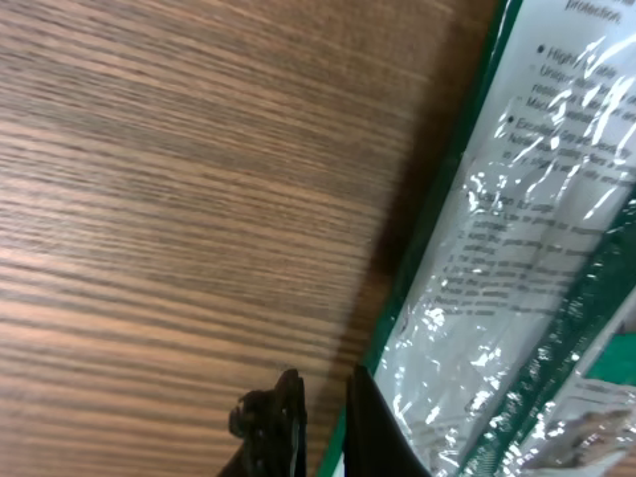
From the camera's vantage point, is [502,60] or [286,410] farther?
[502,60]

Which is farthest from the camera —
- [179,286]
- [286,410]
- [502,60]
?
[179,286]

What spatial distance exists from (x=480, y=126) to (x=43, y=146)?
100 millimetres

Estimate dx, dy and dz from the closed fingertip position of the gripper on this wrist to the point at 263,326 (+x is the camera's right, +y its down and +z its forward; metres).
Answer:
(-0.018, -0.008, 0.034)

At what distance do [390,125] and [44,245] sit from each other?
0.295 feet

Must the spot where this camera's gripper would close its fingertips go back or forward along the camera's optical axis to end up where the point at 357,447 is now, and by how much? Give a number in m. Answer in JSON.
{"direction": "back", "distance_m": 0.027}

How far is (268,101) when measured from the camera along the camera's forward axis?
0.321 feet

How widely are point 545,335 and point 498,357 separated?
0.02 m

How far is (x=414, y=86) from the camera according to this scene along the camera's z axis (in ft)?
0.33

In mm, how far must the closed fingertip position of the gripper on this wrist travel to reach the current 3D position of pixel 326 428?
72

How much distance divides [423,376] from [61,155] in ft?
0.38

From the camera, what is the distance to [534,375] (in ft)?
0.48

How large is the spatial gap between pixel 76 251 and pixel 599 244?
0.15 m

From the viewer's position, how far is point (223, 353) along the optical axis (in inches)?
5.21

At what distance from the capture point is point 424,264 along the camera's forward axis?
0.12 metres

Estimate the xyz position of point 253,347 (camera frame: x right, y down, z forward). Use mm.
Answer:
(-20, 34, 133)

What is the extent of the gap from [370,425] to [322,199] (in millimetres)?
59

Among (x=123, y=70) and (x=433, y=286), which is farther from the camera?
(x=433, y=286)

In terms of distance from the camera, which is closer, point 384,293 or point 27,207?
point 27,207

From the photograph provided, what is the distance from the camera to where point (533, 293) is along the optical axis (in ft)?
0.42

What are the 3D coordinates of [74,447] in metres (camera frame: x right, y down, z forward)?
(-0.080, 0.069, 0.142)

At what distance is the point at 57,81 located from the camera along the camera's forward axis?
0.295 ft

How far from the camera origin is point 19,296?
11.3cm

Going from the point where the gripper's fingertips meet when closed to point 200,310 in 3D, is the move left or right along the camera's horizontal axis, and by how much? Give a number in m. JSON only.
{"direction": "left", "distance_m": 0.035}

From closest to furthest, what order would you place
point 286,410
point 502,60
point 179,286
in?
point 286,410, point 502,60, point 179,286

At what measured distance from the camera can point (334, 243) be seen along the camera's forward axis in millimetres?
119

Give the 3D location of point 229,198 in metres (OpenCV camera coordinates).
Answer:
(-0.022, -0.010, 0.108)
